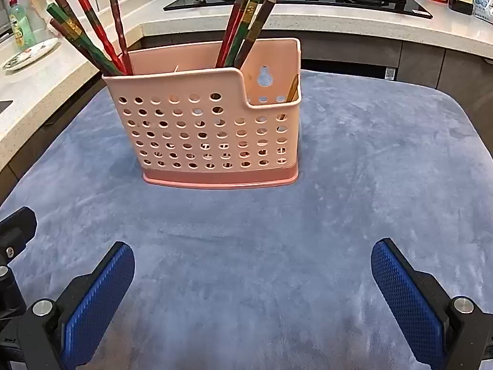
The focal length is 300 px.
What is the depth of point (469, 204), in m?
0.280
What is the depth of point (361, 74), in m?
0.690
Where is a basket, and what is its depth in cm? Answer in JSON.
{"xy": [200, 125], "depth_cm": 27.5}
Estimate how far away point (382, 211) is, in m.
0.289
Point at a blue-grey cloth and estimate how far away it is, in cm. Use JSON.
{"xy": [252, 340], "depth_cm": 20.9}
